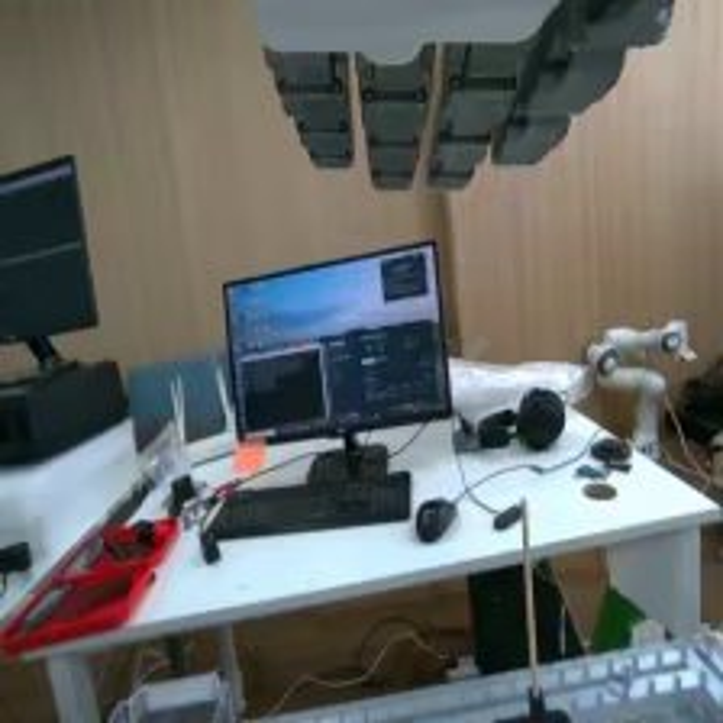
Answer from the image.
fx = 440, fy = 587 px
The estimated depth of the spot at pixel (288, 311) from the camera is 110 centimetres.
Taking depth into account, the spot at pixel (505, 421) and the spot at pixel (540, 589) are 31 centimetres apart.
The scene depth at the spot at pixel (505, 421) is 112 centimetres.
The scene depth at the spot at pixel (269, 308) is 111 centimetres.
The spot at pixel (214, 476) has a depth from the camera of 125 centimetres.
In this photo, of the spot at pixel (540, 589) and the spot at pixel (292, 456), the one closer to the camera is the spot at pixel (540, 589).
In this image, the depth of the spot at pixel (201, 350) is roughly 281 centimetres.
